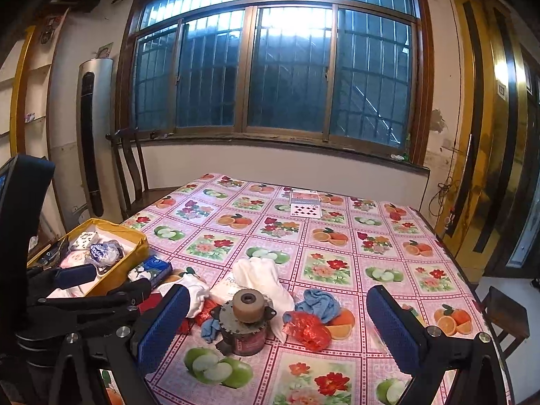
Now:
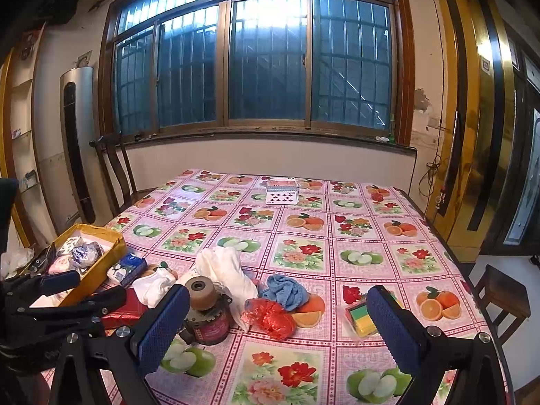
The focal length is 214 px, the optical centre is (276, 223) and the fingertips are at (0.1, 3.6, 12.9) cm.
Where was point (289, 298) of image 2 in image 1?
[325, 311]
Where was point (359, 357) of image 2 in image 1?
[387, 367]
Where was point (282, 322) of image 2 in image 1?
[321, 335]
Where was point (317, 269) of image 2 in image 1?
[345, 284]
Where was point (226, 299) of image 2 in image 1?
[269, 312]
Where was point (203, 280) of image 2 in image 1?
[253, 293]
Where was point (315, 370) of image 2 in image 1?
[349, 379]
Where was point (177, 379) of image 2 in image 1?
[212, 390]
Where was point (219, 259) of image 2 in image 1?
[257, 271]
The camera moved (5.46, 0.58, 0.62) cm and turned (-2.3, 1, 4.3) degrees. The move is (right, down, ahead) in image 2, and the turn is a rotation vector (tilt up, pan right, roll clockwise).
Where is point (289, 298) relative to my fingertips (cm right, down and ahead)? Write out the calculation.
Same point in image 1: (325, 311)
Lens distortion: too large to triangulate
Estimated depth ~ 27.7 cm
Right of the camera ~ 1.7 cm
Down from the camera ~ 10.1 cm
From the fingertips = (right, down, depth) - fingertips = (1.7, 10.1, 27.7) - (0.1, 3.6, 12.9) = (1.6, 6.5, 14.8) cm
Between the fingers? no
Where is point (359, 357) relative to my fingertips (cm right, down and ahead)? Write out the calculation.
Same point in image 1: (387, 367)
Lens distortion: too large to triangulate
Estimated depth ~ 21.5 cm
Right of the camera ~ 10.4 cm
Down from the camera ~ 16.7 cm
From the fingertips = (right, down, depth) - fingertips = (10.4, 16.7, 21.5) - (0.1, 3.6, 12.9) = (10.3, 13.1, 8.6) cm
Between the fingers? no
